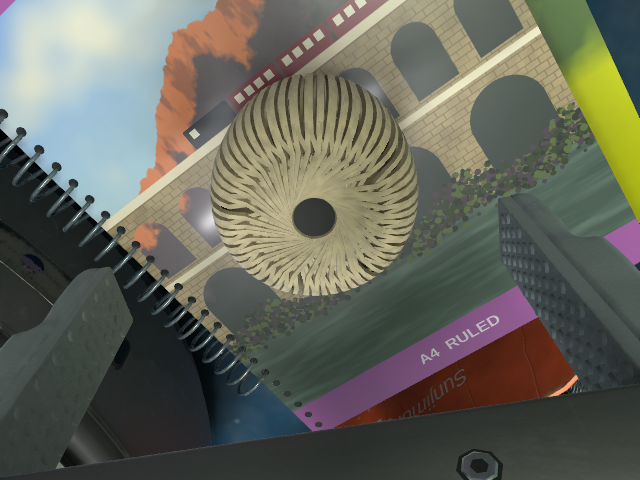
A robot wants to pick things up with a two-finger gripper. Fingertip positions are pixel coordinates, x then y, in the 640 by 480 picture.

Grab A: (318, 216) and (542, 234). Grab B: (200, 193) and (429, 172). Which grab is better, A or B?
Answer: B

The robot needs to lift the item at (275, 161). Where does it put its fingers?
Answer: [[194, 176], [432, 180]]

